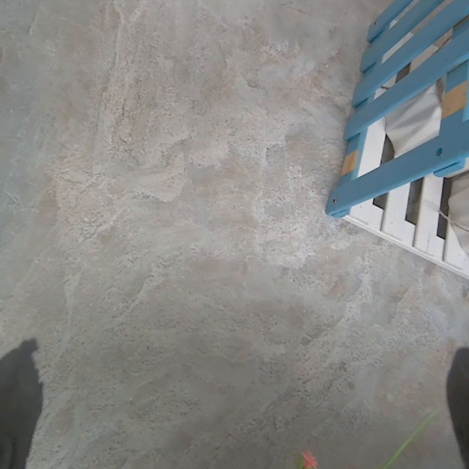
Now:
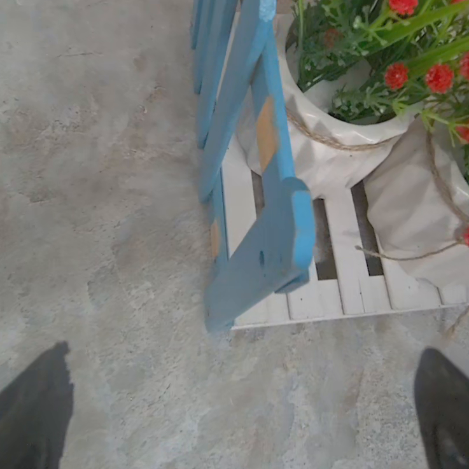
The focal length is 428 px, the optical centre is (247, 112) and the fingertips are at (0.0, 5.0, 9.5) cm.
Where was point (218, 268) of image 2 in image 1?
[348, 179]
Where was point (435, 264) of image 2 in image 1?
out of view
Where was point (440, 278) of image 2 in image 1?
out of view
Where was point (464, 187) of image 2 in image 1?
out of view
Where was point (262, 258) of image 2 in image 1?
[440, 152]
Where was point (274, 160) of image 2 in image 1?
[459, 112]
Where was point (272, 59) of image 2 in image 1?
out of view
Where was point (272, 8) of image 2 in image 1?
out of view
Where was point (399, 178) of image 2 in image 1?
out of view
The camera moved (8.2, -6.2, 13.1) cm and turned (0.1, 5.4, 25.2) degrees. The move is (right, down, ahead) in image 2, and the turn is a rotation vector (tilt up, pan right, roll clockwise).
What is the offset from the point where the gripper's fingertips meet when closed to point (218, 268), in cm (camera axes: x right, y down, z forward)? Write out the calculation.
Match in image 1: (348, 179)
Lens distortion: small
Corrected for the turn = (348, 179) rotated by (-0.1, -5.4, -25.2) degrees = (326, 139)
Parallax in y = 139 - 268 = -129 px
Pixels from centre = 139 - 112 = 27 px
Depth = (focal length * move down - pixels from centre * move ahead) / parallax = (428 * (-6.2) - 27 * 13.1) / (-129) = (-2653.6 - 353.7) / (-129) = -3007.3 / (-129) = 23.3 cm
Right of the camera ~ -1.6 cm
Down from the camera ~ 7.9 cm
From the fingertips = (right, down, depth) - fingertips = (-1.6, 7.9, 23.3) - (0.0, 5.0, 9.5) = (-1.6, 2.9, 13.8) cm
Between the fingers? no
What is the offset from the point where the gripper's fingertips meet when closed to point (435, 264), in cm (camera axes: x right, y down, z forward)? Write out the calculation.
Match in image 1: out of view, so can't triangulate
Depth ~ 22.7 cm
Right of the camera ~ 10.0 cm
Down from the camera ~ 7.5 cm
From the fingertips = (right, down, depth) - fingertips = (10.0, 7.5, 22.7) - (0.0, 5.0, 9.5) = (10.0, 2.5, 13.2) cm
Between the fingers? no
